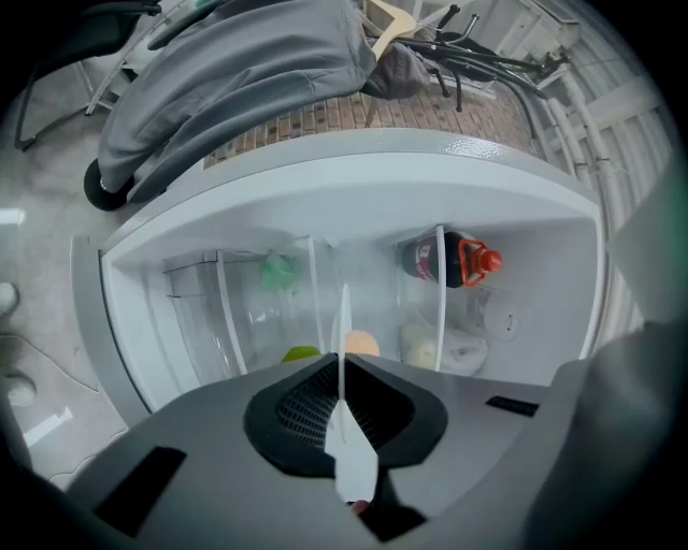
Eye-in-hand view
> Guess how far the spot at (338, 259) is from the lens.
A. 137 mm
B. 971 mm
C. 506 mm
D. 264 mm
C
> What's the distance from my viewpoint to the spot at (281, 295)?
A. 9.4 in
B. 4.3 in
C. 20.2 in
C
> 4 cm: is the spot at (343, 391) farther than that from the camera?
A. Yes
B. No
A
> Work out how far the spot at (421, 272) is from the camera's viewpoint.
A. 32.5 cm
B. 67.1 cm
A
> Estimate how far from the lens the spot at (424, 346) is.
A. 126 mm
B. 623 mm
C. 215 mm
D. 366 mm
D
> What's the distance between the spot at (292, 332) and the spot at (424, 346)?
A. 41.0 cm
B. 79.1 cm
A
